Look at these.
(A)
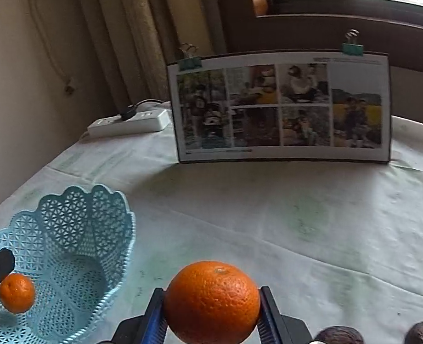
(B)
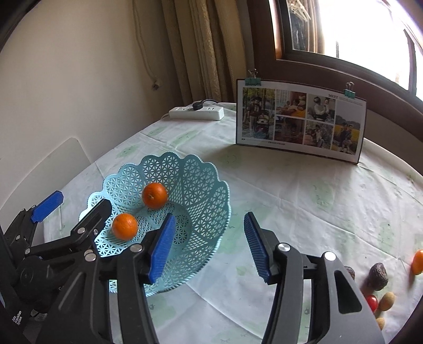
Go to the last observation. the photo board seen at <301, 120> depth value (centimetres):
27.4
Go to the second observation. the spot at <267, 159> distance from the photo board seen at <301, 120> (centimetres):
10.8
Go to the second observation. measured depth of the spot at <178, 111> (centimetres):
50.3
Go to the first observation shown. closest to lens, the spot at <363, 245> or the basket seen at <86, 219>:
spot at <363, 245>
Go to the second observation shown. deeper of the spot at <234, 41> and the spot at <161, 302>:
spot at <234, 41>
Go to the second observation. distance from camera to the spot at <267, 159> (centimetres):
30.1
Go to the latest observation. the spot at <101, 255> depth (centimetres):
15.9
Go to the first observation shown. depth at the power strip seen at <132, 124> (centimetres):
53.7
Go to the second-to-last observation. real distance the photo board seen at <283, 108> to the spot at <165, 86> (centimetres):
52.5
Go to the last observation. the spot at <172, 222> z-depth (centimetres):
11.3
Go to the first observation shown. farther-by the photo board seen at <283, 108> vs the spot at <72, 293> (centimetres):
11.1
